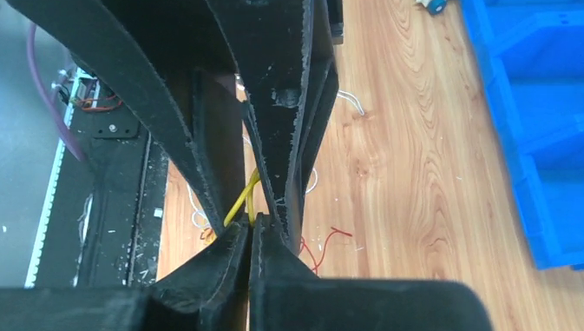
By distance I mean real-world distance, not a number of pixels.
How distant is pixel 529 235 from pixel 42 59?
75.9 centimetres

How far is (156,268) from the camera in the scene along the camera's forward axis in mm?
468

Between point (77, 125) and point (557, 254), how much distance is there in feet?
2.135

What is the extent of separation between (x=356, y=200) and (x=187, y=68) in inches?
16.86

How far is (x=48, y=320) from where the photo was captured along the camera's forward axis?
3.0cm

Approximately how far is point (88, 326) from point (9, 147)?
63.4 cm

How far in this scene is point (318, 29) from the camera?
11.6cm

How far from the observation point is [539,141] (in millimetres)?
477

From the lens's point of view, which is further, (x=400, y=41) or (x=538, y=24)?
(x=400, y=41)

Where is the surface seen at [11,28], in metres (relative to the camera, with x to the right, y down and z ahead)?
(-0.482, -0.237, 0.610)

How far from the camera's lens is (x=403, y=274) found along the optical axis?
0.478 meters

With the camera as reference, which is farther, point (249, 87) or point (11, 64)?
point (11, 64)

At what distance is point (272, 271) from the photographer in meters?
0.087

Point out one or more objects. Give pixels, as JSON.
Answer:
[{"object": "yellow cable", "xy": [237, 206]}]

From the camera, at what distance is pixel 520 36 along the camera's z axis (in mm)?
522

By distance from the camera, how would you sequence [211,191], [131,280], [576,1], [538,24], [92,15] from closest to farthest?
[92,15] < [211,191] < [131,280] < [538,24] < [576,1]

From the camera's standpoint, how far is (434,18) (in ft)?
2.140

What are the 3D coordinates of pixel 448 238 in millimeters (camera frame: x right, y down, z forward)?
(204, 96, 498)
